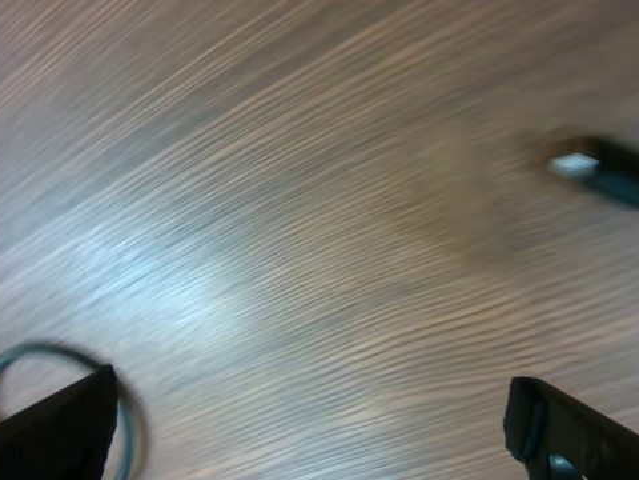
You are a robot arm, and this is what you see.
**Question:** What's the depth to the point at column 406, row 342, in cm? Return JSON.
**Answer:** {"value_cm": 17.8}

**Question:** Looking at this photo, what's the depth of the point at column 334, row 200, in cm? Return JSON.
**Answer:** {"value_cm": 17.5}

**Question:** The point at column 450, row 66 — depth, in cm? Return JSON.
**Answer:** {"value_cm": 15.6}

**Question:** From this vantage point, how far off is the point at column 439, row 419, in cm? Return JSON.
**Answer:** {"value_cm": 18.1}

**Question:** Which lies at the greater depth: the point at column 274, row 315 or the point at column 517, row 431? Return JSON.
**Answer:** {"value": "point at column 274, row 315"}

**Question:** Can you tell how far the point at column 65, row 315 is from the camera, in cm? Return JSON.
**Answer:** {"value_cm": 21.5}

